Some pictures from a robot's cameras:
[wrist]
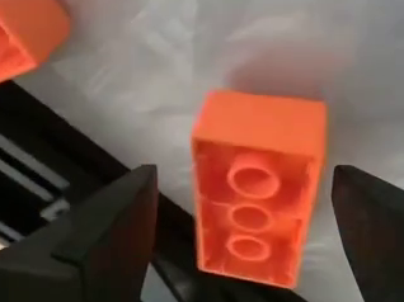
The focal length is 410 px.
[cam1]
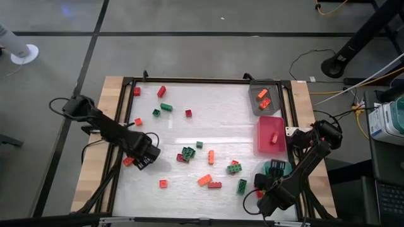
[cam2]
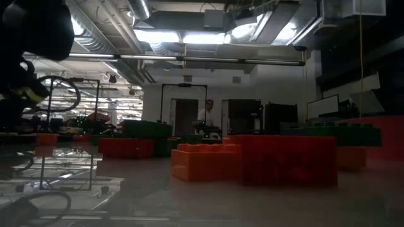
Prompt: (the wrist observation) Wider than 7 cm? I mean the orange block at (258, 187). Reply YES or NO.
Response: NO

